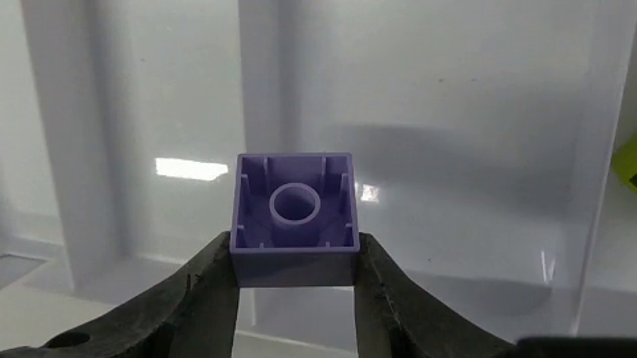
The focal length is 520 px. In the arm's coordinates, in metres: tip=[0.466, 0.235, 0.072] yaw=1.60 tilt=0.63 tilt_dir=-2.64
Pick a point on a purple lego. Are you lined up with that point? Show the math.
Purple lego: pixel (294, 214)
Where the gripper would land if it went straight down: (296, 246)
Gap right in the picture ≈ -0.001 m
Gap up in the picture ≈ 0.010 m
Picture right, in the arm's axes = (cos(yaw), sin(yaw)) = (cos(1.60), sin(1.60)) = (-0.029, 1.000)
Picture up, in the arm's axes = (-sin(yaw), cos(yaw)) = (-1.000, -0.029)
Move = gap right * picture right + gap up * picture up = -0.001 * (-0.029, 1.000) + 0.010 * (-1.000, -0.029) = (-0.010, -0.001) m
Goal = tip + move = (0.466, 0.235) + (-0.010, -0.001) = (0.456, 0.234) m
Length of the move = sqrt((-0.010)^2 + (-0.001)^2) = 0.010 m
Lined up (within 0.02 m)? 0.010 < 0.02, so yes
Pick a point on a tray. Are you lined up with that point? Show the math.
Tray: pixel (437, 65)
Where the gripper would land if it went straight down: (296, 246)
Gap right in the picture ≈ 0.031 m
Gap up in the picture ≈ 0.046 m
Picture right, in the arm's axes = (cos(yaw), sin(yaw)) = (cos(1.60), sin(1.60)) = (-0.029, 1.000)
Picture up, in the arm's axes = (-sin(yaw), cos(yaw)) = (-1.000, -0.029)
Move = gap right * picture right + gap up * picture up = 0.031 * (-0.029, 1.000) + 0.046 * (-1.000, -0.029) = (-0.047, 0.030) m
Goal = tip + move = (0.466, 0.235) + (-0.047, 0.030) = (0.419, 0.265) m
Length of the move = sqrt((-0.047)^2 + 0.030^2) = 0.056 m
Lined up (within 0.02 m)? 0.056 >= 0.02, so no
